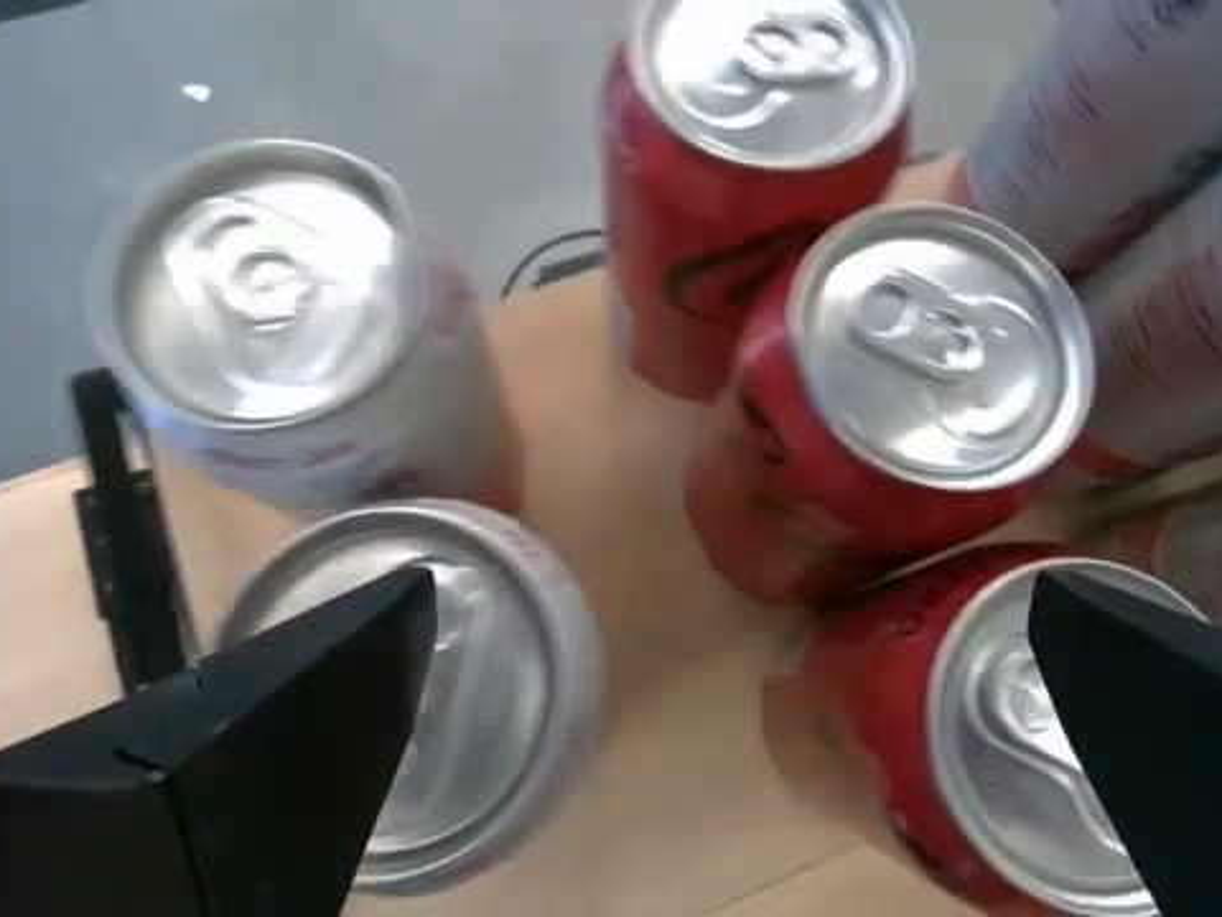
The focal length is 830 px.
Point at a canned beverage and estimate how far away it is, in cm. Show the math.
Position in the image: (286, 314)
Edges: (304, 505), (308, 144)
Apparent span = √((308 - 304)² + (505 - 144)²) = 361 px
True span ≈ 6.5 cm
Depth = focal length × true span / apparent span = 830 × 6.5 / 361 = 14.9 cm
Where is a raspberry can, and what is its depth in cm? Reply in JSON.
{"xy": [1157, 77], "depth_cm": 16.8}
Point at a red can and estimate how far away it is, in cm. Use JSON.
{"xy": [912, 734], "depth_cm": 13.0}
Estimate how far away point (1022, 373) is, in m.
0.142
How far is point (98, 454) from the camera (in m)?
0.218
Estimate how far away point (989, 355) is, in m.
0.142
